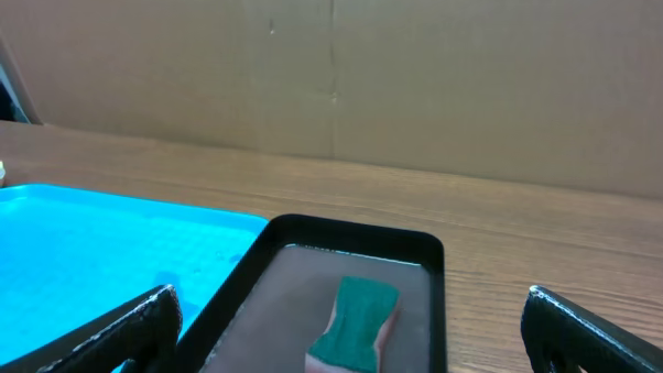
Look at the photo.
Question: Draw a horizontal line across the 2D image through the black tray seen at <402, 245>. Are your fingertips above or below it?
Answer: The fingertips appear below the black tray seen at <402, 245> in the 2D image.

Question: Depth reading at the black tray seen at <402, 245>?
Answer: It's 385 millimetres away.

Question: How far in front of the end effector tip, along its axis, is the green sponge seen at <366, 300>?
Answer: 161 millimetres from the fingertips.

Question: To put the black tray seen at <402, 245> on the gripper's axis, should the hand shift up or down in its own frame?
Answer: In the tool frame, the vertical direction toward the black tray seen at <402, 245> is down.

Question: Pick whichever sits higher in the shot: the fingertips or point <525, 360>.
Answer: In the shot, the fingertips appear higher than point <525, 360>.

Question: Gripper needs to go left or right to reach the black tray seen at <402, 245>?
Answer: My answer: right.

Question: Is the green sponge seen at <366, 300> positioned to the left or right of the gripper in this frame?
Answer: Confirmed: right.

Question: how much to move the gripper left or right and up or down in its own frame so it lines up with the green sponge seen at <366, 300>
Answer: You'd move 13 millimetres to the right and 155 millimetres down.

